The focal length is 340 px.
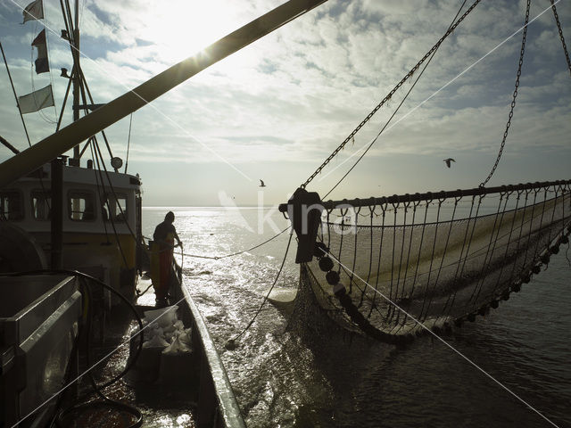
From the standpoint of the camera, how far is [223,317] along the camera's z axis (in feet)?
40.1

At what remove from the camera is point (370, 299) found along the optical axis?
308 inches

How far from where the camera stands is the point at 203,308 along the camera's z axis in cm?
1337

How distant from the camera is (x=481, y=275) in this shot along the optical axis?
27.2 feet

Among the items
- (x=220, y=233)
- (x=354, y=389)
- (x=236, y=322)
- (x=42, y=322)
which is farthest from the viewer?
(x=220, y=233)

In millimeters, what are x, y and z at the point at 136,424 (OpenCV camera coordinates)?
(-1615, 2294, 3686)

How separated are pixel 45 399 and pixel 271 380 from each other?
5489 mm

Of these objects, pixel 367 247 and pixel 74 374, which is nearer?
pixel 74 374

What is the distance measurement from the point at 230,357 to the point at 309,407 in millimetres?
2832

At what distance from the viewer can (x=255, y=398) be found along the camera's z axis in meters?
6.69

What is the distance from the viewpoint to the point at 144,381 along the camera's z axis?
486 centimetres

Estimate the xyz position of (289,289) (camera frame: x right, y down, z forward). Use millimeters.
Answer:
(198, 3722, 16734)

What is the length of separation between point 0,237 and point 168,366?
2.99m

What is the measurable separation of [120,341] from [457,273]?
7.64 metres

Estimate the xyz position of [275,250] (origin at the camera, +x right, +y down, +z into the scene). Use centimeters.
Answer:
(-122, 430, 4038)

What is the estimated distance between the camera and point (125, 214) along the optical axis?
8.75 metres

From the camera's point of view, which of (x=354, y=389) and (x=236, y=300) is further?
(x=236, y=300)

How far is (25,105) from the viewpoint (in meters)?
11.3

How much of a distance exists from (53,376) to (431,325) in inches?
312

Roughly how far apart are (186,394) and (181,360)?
17.7 inches

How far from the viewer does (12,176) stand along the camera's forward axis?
249cm

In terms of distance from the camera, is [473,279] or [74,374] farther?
[473,279]

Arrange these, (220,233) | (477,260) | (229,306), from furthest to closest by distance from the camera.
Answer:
(220,233) > (229,306) > (477,260)
